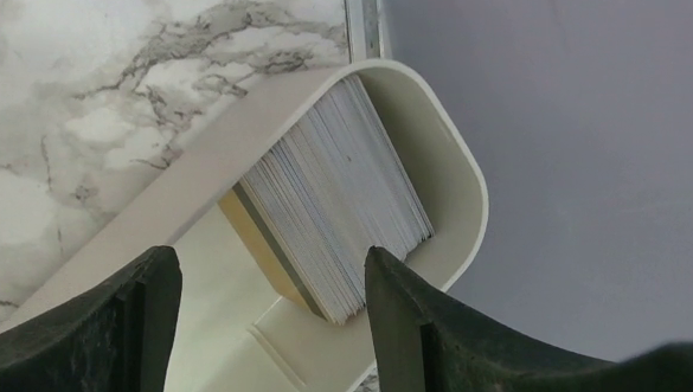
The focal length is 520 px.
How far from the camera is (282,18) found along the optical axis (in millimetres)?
246

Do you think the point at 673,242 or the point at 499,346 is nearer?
the point at 499,346

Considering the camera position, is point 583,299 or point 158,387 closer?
point 158,387

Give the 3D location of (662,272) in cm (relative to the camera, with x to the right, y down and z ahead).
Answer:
(12.6, 3.1, 22.0)

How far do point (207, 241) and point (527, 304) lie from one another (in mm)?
170

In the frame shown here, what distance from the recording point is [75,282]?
0.195 m

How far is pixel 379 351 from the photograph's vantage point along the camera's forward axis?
12.3cm

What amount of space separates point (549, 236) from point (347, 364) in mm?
119

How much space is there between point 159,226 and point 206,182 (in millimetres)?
23

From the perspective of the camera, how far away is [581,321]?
258mm

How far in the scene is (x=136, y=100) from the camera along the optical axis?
0.218 m

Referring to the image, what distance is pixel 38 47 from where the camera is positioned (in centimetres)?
19.5

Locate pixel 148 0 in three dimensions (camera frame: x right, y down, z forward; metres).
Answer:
(-0.086, -0.085, 0.213)

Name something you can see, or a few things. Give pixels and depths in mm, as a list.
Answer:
- white tray (459, 159): 211 mm

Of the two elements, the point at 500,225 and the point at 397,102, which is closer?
the point at 397,102

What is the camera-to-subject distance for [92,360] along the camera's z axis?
0.080 meters

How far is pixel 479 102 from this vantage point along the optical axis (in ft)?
0.883

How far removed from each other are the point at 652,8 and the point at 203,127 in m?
0.184
